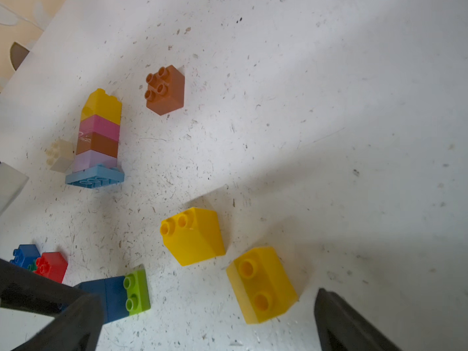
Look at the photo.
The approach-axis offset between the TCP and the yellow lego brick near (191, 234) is 5.7 centimeters.
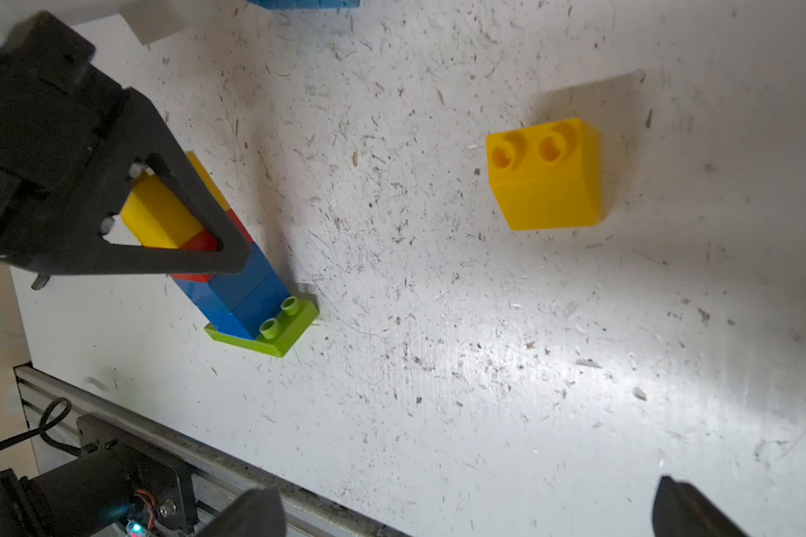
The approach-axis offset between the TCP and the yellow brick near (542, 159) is 6.6 centimeters.
